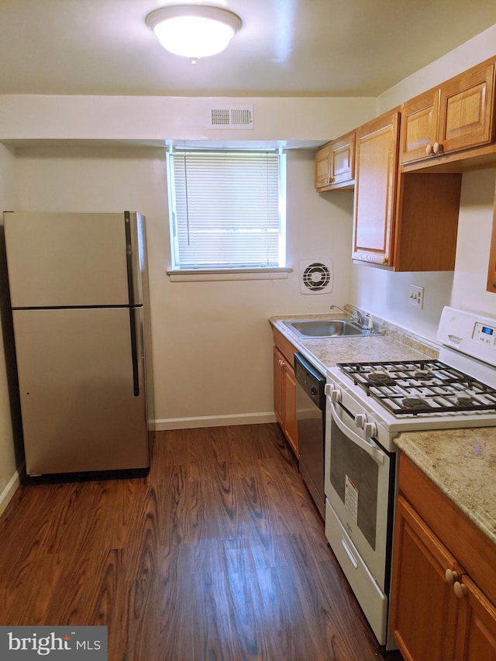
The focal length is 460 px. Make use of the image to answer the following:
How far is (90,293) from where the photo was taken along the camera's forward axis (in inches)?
110

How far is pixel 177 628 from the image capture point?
1.87 metres

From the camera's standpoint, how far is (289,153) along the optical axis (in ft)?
11.3

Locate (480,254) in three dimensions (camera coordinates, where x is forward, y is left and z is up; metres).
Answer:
(2.10, -1.05, 0.34)

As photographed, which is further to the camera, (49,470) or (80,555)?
(49,470)

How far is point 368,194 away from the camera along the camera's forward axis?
2.46m

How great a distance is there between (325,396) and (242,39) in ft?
5.53

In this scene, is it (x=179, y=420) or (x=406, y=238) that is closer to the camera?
(x=406, y=238)

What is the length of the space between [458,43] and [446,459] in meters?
1.92

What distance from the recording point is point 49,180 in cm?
324

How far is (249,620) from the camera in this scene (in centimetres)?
190

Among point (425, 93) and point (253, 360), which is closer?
point (425, 93)

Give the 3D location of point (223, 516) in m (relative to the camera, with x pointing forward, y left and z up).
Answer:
(2.61, 0.14, -1.05)

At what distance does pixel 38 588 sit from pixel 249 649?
100cm

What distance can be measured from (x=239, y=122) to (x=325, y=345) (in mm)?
1568

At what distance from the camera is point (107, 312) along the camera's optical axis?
282 centimetres

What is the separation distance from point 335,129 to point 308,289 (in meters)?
1.18

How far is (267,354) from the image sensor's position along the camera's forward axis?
3721mm

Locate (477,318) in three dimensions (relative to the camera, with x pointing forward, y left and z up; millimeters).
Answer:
(1941, -961, 49)

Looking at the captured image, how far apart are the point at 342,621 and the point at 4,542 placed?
1737 mm

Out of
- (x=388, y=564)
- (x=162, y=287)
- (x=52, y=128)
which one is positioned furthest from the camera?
(x=162, y=287)

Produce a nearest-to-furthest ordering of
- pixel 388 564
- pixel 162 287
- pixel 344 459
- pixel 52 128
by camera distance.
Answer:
pixel 388 564, pixel 344 459, pixel 52 128, pixel 162 287

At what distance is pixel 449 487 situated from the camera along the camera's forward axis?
1.25m
